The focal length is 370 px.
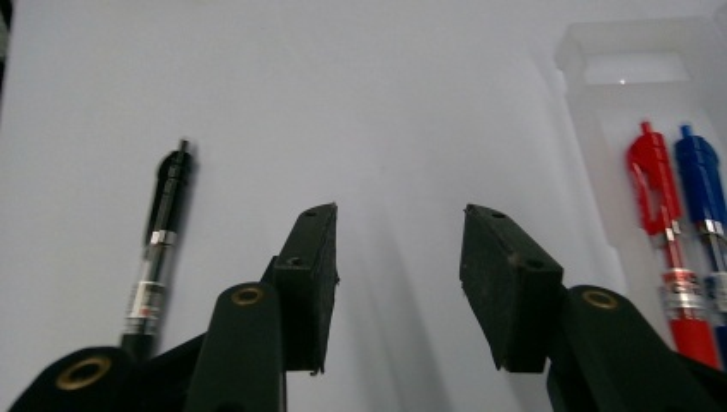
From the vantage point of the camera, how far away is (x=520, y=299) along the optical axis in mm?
71

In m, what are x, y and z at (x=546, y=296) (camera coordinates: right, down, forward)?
(0.035, 0.017, 0.071)

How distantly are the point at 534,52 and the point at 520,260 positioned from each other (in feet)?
0.609

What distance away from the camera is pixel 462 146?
0.626 ft

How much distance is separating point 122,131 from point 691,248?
287 mm

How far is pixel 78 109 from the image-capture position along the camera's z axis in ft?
0.708

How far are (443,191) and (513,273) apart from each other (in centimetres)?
11.1

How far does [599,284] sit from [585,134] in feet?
0.253

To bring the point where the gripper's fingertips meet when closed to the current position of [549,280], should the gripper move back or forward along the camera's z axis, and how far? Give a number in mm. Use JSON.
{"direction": "back", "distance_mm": 43}

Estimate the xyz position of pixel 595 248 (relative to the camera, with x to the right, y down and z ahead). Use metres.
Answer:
(0.104, 0.019, 0.165)

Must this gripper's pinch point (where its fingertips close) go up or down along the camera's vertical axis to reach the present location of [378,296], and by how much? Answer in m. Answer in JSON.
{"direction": "down", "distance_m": 0.033}

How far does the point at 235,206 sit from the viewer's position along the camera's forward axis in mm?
184

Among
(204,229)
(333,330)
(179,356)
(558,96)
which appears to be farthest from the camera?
(558,96)

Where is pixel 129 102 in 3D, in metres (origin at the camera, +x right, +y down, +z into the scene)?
(-0.136, -0.060, 0.216)

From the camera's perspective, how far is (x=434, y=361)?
0.492ft

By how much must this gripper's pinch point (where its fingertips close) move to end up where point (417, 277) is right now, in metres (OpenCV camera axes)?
(0.015, 0.025, 0.052)

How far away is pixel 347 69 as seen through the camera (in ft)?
0.710

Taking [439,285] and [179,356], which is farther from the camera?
[439,285]

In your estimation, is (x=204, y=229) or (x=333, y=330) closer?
(x=333, y=330)

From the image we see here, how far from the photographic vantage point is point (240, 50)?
0.228 metres

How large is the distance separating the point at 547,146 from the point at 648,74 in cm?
7.6

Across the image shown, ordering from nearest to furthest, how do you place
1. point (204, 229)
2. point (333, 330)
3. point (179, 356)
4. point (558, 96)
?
1. point (179, 356)
2. point (333, 330)
3. point (204, 229)
4. point (558, 96)

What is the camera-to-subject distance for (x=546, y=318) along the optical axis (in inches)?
2.83

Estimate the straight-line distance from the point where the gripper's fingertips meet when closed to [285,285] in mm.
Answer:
47

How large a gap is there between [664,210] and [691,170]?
0.084ft

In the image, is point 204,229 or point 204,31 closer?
point 204,229

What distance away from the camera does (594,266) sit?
0.531ft
